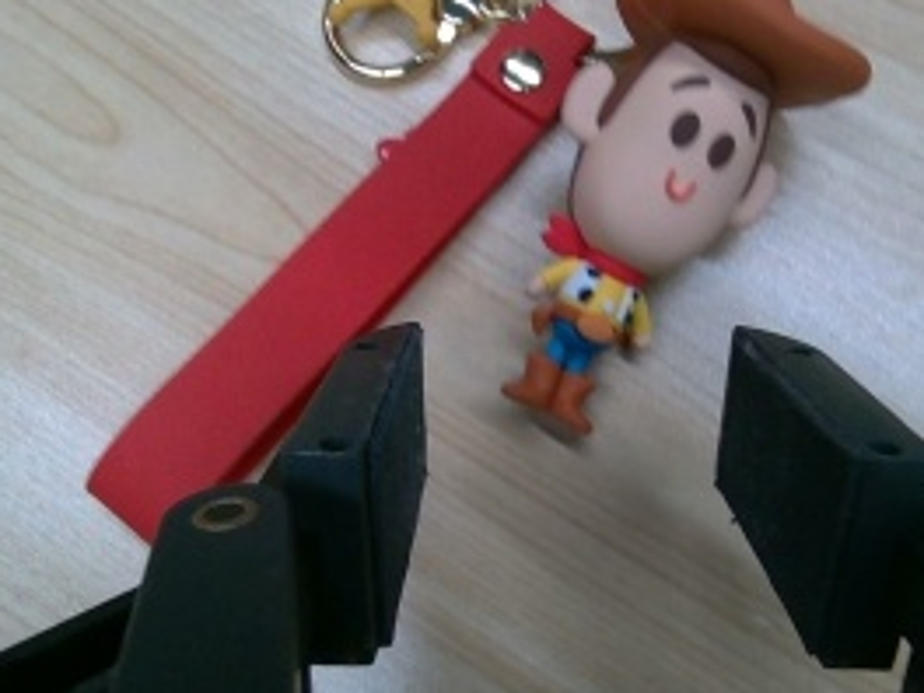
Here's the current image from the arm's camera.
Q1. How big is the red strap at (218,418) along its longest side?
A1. 107 millimeters

